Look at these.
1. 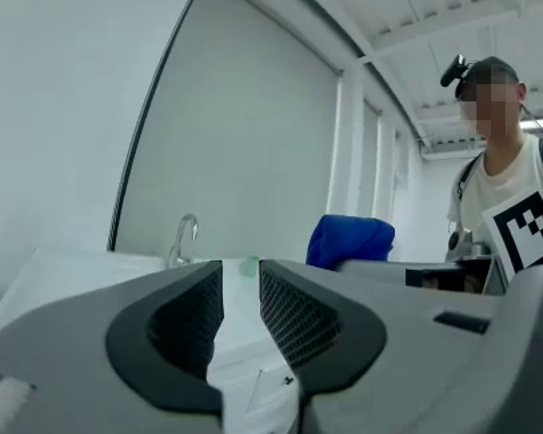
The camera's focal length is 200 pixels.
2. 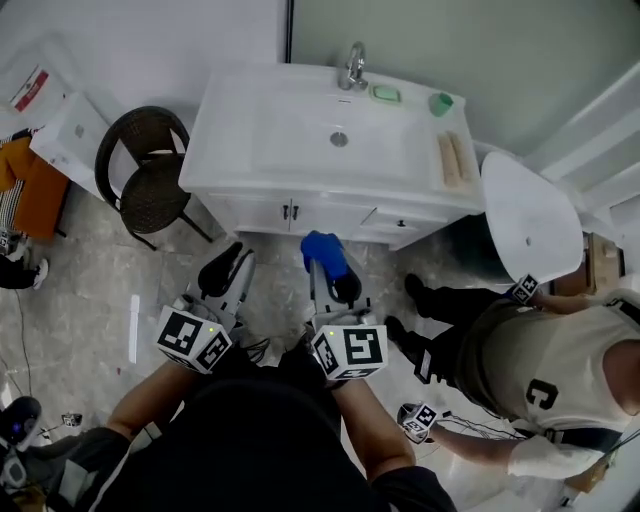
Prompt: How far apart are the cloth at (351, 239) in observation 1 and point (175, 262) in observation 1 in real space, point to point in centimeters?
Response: 76.4 centimeters

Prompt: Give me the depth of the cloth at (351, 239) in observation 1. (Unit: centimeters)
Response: 17.8 centimeters

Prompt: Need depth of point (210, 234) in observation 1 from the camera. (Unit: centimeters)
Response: 111.4 centimeters

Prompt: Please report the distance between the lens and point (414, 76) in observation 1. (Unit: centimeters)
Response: 180.2 centimeters

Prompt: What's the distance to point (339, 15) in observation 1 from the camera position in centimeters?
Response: 109.6 centimeters

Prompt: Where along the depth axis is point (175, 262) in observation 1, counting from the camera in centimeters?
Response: 77.2 centimeters

